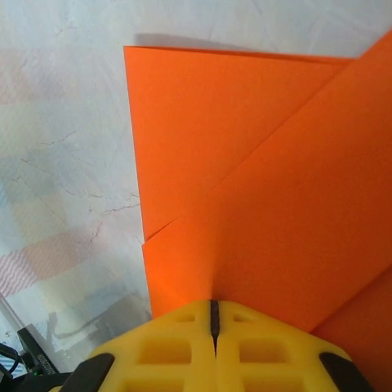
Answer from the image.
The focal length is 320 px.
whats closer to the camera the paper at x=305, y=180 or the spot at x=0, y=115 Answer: That would be the paper at x=305, y=180.
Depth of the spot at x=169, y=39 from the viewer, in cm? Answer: 7 cm.
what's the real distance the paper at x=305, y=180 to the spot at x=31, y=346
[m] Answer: ~0.45 m
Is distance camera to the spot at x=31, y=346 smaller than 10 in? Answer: no
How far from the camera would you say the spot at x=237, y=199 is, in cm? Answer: Its depth is about 7 cm.
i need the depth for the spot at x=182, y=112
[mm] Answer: 77 mm.
